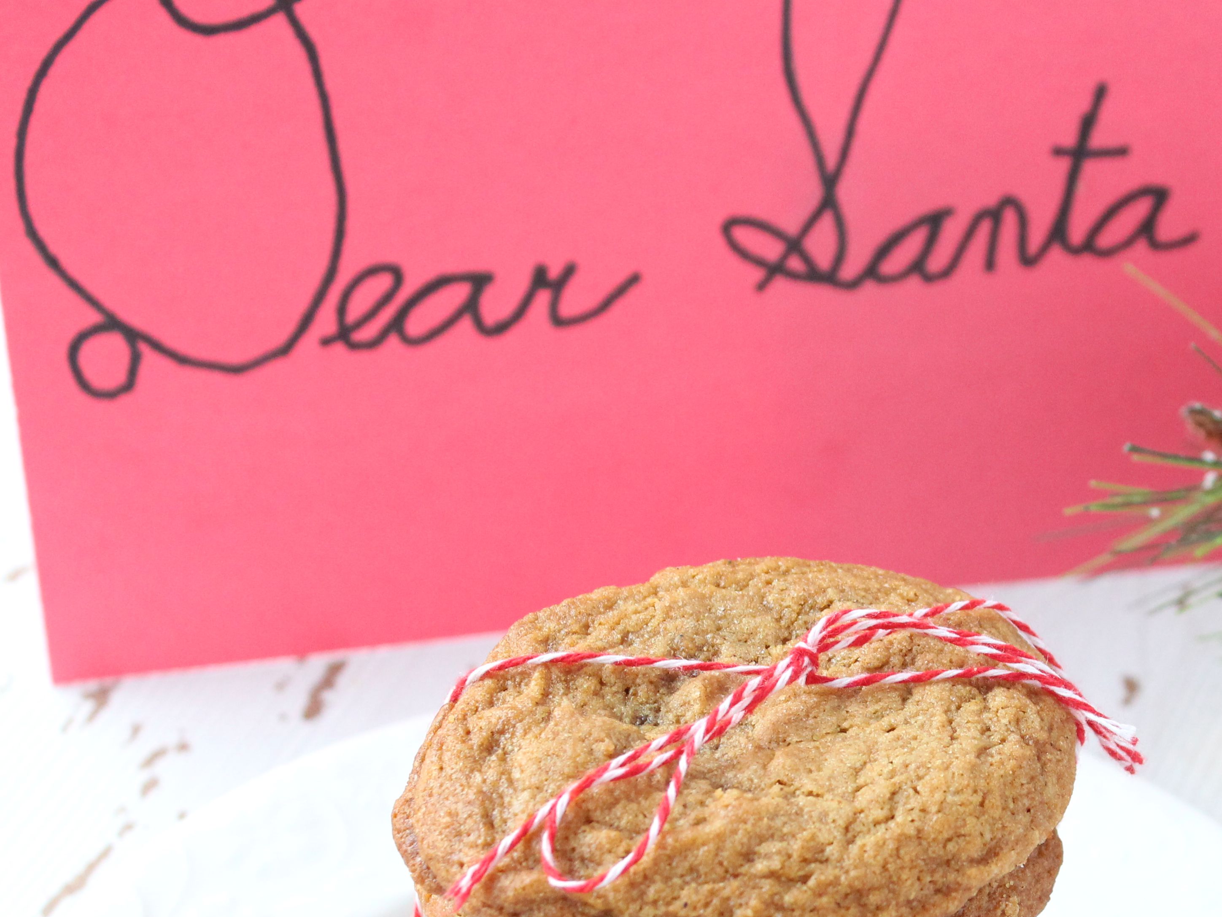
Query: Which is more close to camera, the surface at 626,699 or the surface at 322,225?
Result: The surface at 626,699.
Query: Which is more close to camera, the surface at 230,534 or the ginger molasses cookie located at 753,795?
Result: The ginger molasses cookie located at 753,795.
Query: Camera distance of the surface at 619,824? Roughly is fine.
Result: 33 centimetres.
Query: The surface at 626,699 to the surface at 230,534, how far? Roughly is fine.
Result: 13 centimetres.
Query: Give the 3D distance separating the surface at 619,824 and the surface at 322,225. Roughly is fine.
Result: 14 centimetres.
